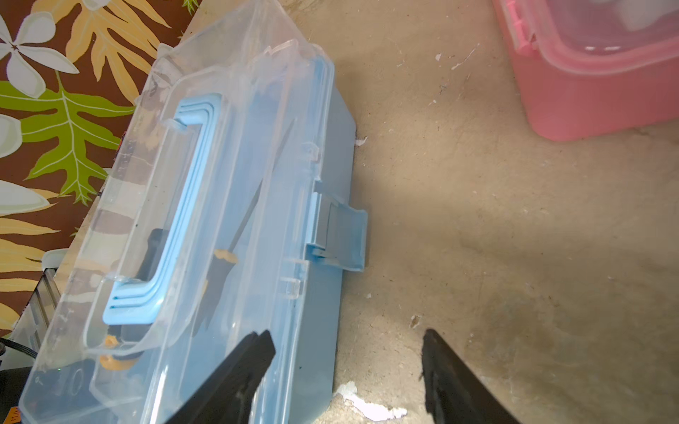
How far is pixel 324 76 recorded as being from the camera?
0.600 ft

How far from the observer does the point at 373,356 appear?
0.179 m

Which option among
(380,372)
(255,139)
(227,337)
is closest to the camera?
(227,337)

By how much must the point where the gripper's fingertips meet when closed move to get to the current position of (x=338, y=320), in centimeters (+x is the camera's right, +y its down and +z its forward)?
(0.2, 3.4, 10.4)

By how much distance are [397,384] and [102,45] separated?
781 mm

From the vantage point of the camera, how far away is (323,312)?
176 millimetres

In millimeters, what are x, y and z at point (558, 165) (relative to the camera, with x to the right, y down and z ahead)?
(152, -29, 162)

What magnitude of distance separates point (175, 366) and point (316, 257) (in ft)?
0.279

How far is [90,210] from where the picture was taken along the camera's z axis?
512 millimetres

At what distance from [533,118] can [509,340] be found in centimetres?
13.8

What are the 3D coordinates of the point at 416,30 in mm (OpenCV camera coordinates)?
(85, -180, 254)

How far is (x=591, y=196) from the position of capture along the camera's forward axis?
0.492ft

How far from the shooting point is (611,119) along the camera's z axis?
0.143m

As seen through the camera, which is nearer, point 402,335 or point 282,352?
point 282,352

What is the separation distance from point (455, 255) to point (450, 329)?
48 mm

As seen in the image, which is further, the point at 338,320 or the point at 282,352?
the point at 338,320

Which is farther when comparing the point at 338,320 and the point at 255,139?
the point at 338,320

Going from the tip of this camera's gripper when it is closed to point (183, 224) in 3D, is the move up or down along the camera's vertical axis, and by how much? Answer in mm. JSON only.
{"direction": "up", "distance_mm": 44}

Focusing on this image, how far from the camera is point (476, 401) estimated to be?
0.062m

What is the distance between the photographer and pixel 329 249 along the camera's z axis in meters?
0.163

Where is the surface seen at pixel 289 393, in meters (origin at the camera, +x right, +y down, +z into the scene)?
(-0.024, 0.089, 0.125)

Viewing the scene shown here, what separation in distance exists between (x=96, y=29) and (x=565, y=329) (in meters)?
0.839

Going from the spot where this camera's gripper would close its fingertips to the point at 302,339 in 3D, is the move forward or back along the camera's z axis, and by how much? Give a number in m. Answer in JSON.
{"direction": "forward", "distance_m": 0.055}

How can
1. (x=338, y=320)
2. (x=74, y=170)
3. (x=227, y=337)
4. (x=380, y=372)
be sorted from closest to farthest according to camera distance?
1. (x=227, y=337)
2. (x=380, y=372)
3. (x=338, y=320)
4. (x=74, y=170)

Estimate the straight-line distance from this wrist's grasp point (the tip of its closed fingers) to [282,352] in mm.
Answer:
50

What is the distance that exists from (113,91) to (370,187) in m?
0.667

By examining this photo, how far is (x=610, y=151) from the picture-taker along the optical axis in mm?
152
